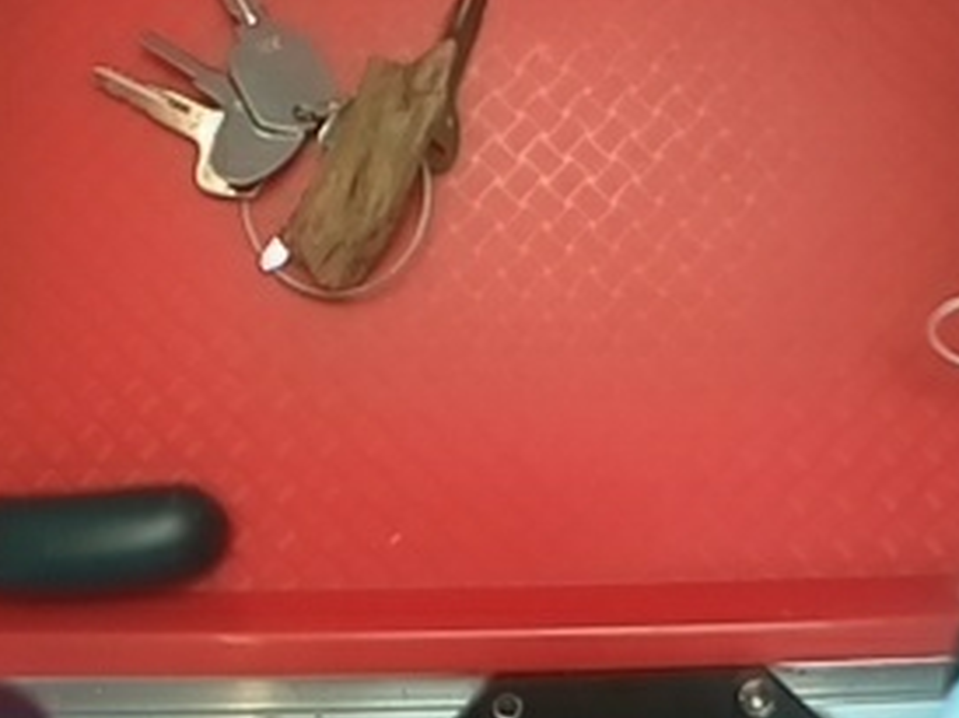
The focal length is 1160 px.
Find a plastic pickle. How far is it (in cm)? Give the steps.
Pixel: (82, 537)
Edge pixels: (78, 490), (86, 595)
Apparent size = sqrt((86 - 78)^2 + (595 - 490)^2) = 105 px
Actual size: about 2.5 cm
Depth = focal length * actual size / apparent size = 1160 * 2.5 / 105 = 27.6 cm
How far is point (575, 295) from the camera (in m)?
0.292
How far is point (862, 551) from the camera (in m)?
0.288
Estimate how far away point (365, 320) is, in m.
0.290
